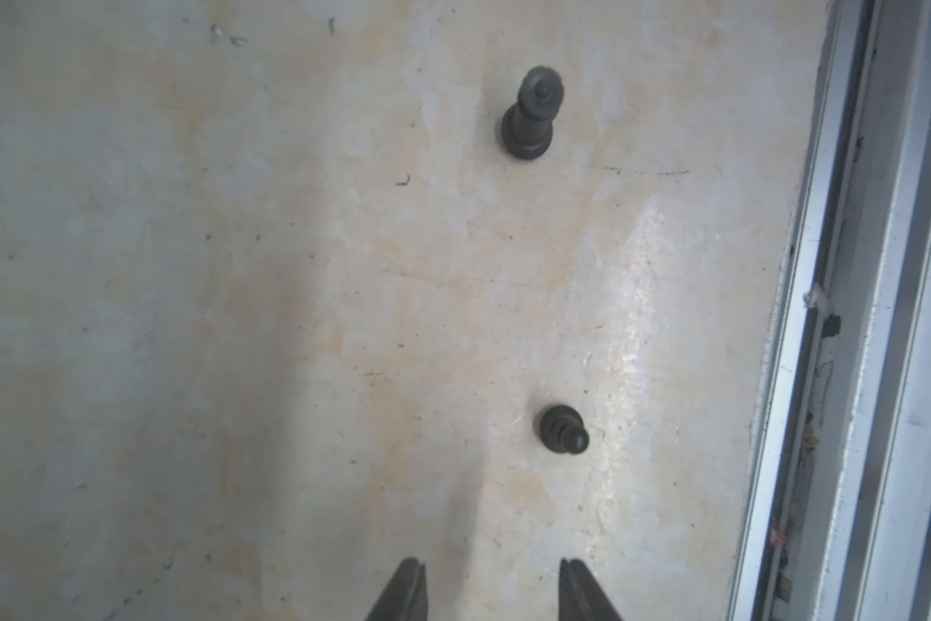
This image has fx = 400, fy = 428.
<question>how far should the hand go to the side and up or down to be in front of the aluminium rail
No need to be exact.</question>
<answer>Right 16 cm / up 2 cm</answer>
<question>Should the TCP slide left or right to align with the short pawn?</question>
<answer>Right</answer>
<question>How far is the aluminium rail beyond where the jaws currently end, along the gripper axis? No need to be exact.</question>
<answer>6 cm</answer>
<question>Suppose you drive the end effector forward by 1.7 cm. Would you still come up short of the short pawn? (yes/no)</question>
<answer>Yes</answer>
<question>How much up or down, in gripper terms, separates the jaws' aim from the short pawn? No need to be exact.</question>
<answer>Up 1 cm</answer>
